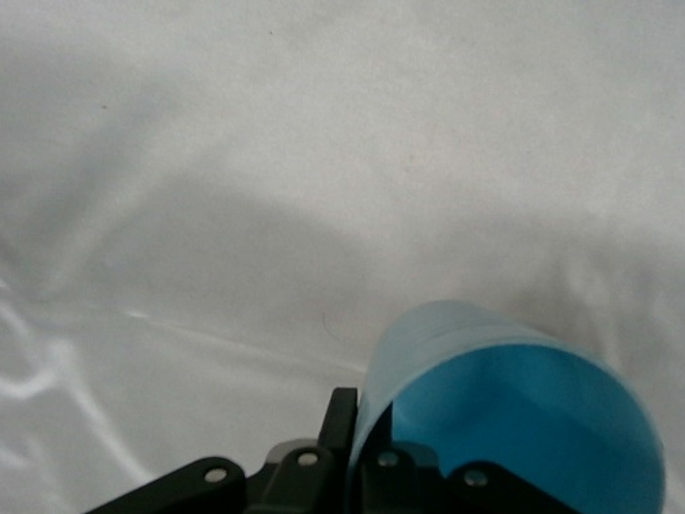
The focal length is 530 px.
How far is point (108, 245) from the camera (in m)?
0.310
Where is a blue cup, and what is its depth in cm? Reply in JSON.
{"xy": [479, 386], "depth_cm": 21.6}
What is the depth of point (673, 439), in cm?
36.5
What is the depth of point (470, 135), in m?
0.311
